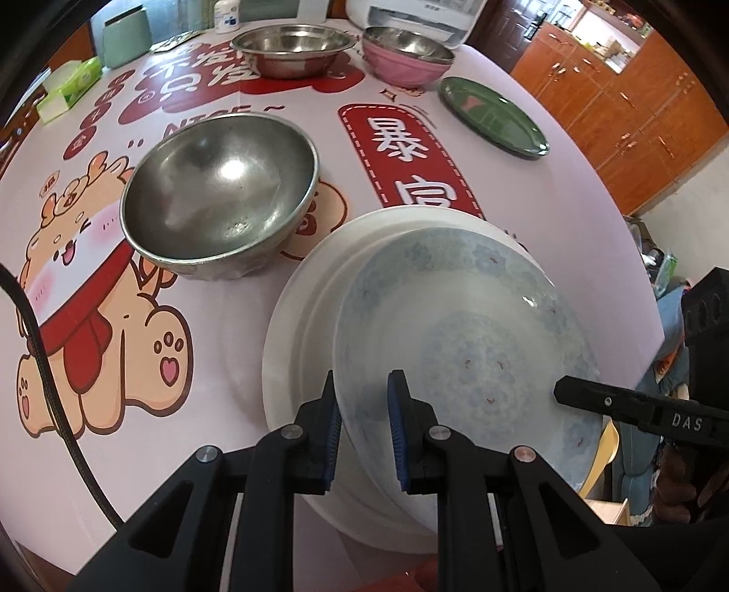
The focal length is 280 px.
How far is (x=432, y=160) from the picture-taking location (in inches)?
9.20

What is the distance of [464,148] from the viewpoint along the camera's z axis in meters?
0.254

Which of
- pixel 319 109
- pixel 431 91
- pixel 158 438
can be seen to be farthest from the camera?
pixel 431 91

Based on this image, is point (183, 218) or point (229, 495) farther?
point (183, 218)

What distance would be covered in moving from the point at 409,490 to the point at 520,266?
16.4 centimetres

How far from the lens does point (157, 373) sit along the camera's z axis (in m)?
0.131

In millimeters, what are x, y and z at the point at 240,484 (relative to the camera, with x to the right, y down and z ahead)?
(-36, 52, 65)

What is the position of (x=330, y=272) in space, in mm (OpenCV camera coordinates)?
(-18, -20, 154)

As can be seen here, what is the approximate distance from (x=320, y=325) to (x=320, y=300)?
13mm

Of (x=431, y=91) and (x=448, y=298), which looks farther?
(x=431, y=91)

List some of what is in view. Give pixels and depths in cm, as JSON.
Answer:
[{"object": "white plate", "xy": [300, 318], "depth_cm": 14.2}]

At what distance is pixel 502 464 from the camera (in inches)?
2.64

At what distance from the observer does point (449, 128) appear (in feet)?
0.865

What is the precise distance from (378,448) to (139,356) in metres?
0.149

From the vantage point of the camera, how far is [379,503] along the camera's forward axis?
0.119 metres

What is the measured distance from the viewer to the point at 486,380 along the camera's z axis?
5.87 inches

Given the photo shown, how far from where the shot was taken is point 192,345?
0.464 feet

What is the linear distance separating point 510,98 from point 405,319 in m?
0.544
